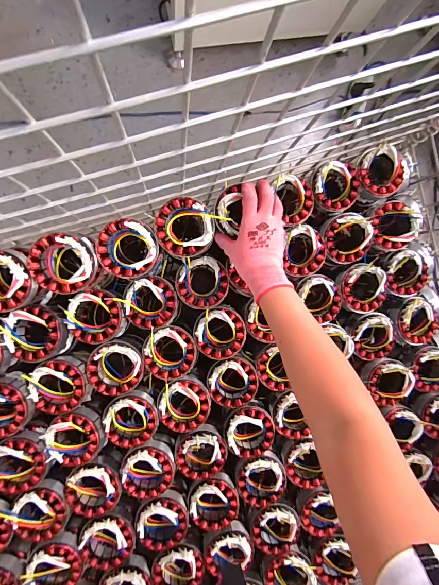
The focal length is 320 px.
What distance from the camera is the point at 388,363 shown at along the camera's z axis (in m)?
0.575

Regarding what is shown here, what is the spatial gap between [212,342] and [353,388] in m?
0.277

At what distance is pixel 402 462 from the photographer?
276 mm

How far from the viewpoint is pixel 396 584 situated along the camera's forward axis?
0.651ft

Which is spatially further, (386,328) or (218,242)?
(386,328)

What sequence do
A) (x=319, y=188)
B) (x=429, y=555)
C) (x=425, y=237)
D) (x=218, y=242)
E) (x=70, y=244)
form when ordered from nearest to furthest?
1. (x=429, y=555)
2. (x=70, y=244)
3. (x=218, y=242)
4. (x=319, y=188)
5. (x=425, y=237)

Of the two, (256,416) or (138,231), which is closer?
(138,231)

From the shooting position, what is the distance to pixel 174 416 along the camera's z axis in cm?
52.9

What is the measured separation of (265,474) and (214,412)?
0.145 meters

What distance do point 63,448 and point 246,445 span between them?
0.986 ft

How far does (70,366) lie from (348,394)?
40.2 centimetres

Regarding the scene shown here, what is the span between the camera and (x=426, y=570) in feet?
0.641

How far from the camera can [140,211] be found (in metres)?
0.484

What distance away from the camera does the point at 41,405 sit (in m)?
0.498

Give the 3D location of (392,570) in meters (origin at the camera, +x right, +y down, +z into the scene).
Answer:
(0.112, 0.180, 0.205)

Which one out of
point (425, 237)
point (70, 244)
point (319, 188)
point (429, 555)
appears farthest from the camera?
point (425, 237)

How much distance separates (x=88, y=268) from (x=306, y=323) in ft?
0.985

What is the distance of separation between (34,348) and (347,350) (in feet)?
1.681

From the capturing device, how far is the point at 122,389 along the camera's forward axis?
511 mm

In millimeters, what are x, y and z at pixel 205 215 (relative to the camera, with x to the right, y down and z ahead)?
(-20, -111, 458)

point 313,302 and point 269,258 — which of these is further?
point 313,302

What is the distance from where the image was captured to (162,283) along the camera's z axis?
1.680 feet

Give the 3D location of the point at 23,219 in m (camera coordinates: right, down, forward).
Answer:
(-0.226, -0.085, 0.367)
